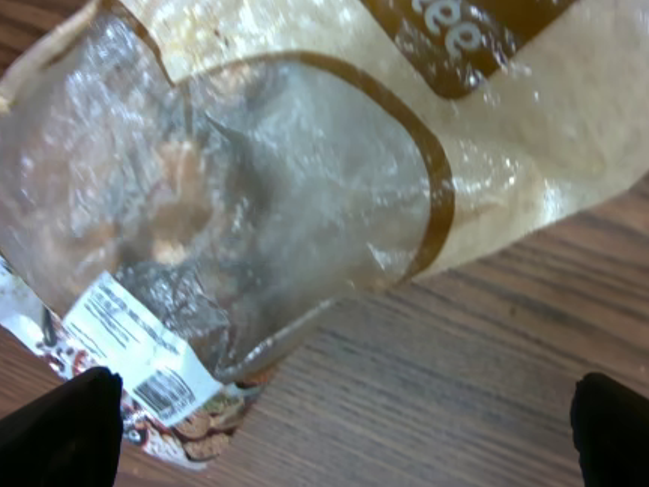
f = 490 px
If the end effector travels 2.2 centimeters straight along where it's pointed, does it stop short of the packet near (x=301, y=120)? yes
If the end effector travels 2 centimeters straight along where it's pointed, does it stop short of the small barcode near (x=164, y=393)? yes
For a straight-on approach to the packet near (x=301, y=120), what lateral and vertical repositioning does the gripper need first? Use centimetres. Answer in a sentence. To aim the arm at the packet near (x=301, y=120), jog it 1.5 centimeters to the left and 4.2 centimeters up.
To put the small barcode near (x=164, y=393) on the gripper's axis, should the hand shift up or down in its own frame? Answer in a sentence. In the gripper's own frame, pointing straight at the small barcode near (x=164, y=393) requires the gripper to move down.
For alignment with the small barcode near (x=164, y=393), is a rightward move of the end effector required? no
